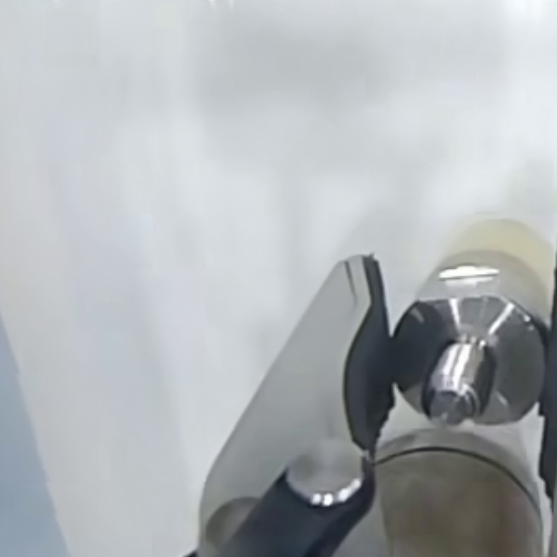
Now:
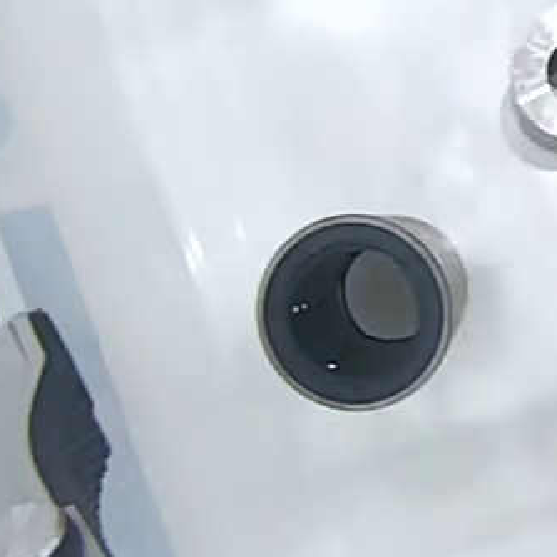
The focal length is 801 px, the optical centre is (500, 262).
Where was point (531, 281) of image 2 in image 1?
out of view
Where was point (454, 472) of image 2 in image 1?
out of view
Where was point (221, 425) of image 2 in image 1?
out of view
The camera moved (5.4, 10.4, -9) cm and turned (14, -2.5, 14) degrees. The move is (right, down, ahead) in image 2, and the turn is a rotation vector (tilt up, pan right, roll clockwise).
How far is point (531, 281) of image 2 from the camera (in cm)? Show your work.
Match in image 1: out of view, so can't triangulate
Estimated depth ≈ 27.4 cm
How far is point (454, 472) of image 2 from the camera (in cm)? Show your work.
Match in image 1: out of view, so can't triangulate
Estimated depth ≈ 28.0 cm
